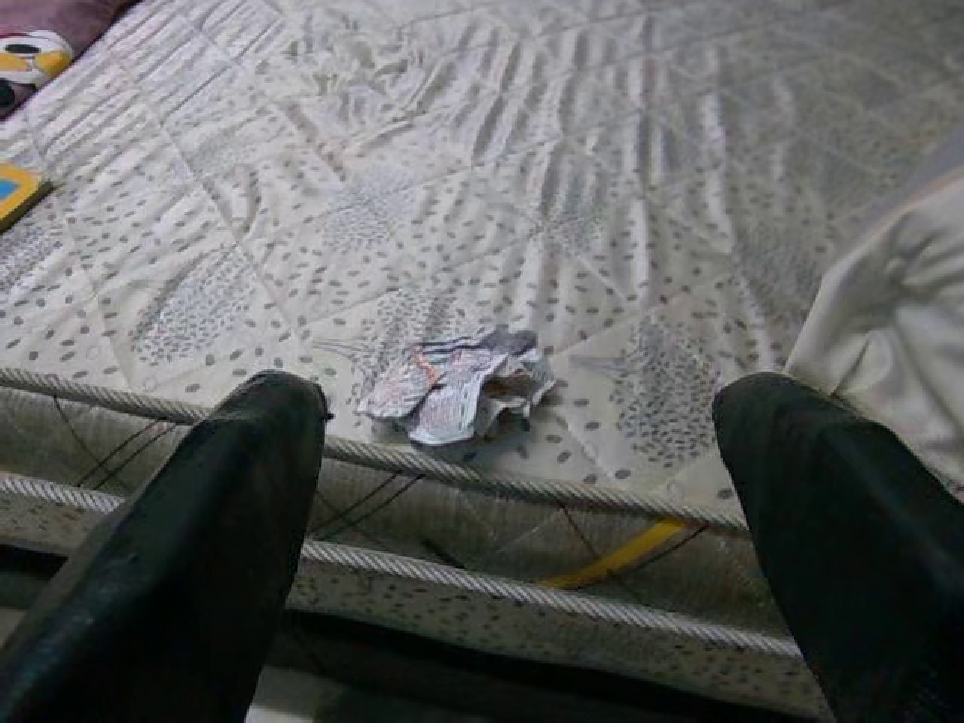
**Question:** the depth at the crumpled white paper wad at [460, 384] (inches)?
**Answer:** approx. 12.6 inches

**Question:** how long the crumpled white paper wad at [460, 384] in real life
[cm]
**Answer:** approx. 10.7 centimetres

